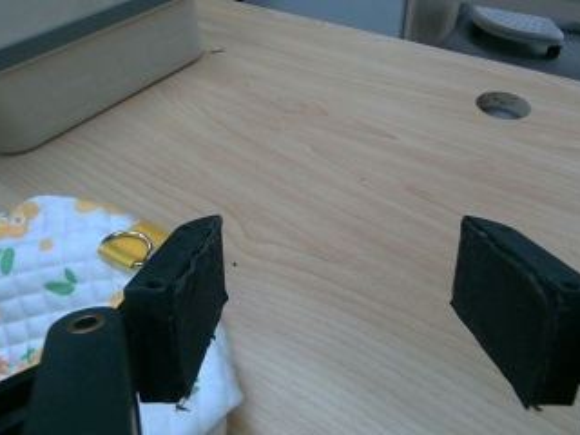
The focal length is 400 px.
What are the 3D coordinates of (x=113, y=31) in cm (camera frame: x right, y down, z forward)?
(-16.2, -17.1, 36.7)

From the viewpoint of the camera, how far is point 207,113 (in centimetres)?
38.9

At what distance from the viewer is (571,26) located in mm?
1637

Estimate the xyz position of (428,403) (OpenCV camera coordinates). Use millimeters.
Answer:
(69, 93, 193)

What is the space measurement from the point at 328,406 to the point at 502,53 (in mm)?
1736

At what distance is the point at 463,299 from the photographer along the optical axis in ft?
0.32

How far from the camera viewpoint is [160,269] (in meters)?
0.08

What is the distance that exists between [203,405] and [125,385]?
0.12 meters

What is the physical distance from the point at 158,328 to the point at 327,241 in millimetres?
204

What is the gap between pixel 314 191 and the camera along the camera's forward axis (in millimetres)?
303

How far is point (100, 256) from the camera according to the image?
19.4 centimetres

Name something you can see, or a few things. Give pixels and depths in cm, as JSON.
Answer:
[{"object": "cloth", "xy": [11, 263], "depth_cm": 19.4}]

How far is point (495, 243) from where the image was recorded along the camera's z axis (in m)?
0.08

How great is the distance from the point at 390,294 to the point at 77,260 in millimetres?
171

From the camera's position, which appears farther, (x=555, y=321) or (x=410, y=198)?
(x=410, y=198)

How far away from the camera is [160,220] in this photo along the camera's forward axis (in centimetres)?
29.3

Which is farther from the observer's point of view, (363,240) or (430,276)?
(363,240)

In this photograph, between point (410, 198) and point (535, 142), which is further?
point (535, 142)
